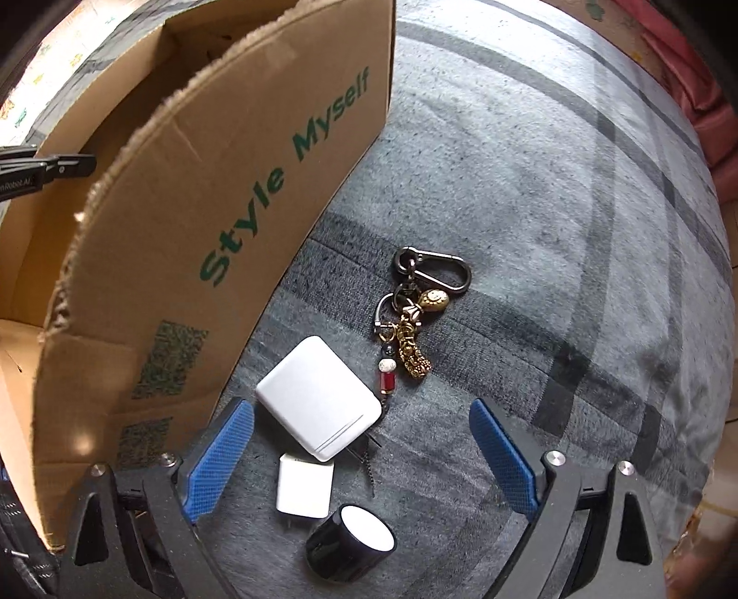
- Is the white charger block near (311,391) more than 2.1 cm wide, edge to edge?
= yes
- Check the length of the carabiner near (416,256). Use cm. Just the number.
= 4.5
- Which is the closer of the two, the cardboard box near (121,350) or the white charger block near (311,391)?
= cardboard box
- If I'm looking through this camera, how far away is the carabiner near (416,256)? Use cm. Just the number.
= 15.2
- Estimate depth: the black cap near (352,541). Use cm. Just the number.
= 10.5
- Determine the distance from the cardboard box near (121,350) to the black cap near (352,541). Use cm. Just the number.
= 12.5
